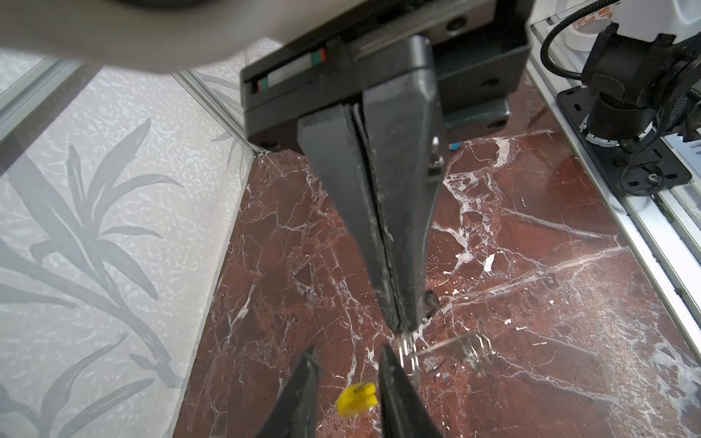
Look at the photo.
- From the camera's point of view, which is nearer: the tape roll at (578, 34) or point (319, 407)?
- Point (319, 407) is nearer the lens.
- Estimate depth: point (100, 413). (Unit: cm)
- Depth: 38.7 cm.
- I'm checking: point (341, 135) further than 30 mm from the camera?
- yep
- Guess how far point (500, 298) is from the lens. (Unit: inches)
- I'd estimate 12.8 in.
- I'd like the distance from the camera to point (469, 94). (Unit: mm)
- It's roughly 95 mm from the lens.
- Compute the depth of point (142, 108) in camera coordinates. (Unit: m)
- Roughly 0.532 m.
